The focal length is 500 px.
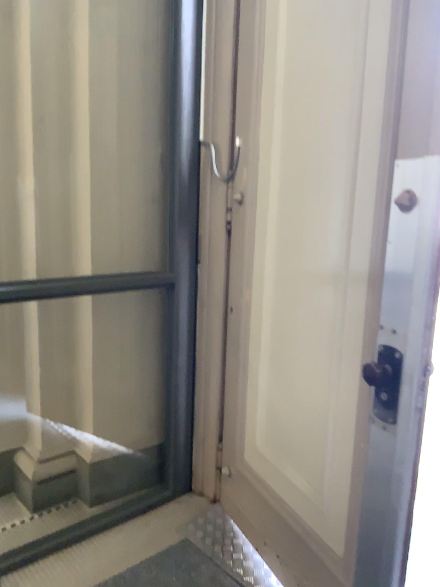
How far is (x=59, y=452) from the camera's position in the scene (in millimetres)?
2463

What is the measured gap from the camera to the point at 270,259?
197cm

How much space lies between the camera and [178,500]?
8.25 ft

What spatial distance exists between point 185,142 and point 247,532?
175 cm

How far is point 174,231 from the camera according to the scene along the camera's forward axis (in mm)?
2336

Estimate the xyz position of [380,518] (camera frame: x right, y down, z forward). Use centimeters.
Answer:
(46, 65, 143)

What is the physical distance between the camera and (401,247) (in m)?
1.31

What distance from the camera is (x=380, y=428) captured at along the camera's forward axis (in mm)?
1420

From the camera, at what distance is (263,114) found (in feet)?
6.34

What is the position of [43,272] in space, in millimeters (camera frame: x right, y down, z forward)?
(-828, -88, 2318)

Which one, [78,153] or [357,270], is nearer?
[357,270]

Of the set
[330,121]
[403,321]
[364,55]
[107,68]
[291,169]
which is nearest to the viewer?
[403,321]

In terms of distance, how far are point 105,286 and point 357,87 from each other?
4.05ft

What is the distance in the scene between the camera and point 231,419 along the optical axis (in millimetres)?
2312

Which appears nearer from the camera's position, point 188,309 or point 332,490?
point 332,490

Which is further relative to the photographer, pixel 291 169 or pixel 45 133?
pixel 45 133

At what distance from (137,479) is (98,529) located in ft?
1.26

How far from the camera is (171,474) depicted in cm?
255

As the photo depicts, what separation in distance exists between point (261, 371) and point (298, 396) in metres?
0.26

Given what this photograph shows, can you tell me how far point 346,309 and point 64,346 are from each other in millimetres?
1483

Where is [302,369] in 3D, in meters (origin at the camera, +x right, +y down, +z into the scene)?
(0.30, 0.28, 1.80)

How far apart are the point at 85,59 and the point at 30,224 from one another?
2.51ft

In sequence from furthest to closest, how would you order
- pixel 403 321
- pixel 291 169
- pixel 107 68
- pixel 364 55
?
pixel 107 68, pixel 291 169, pixel 364 55, pixel 403 321
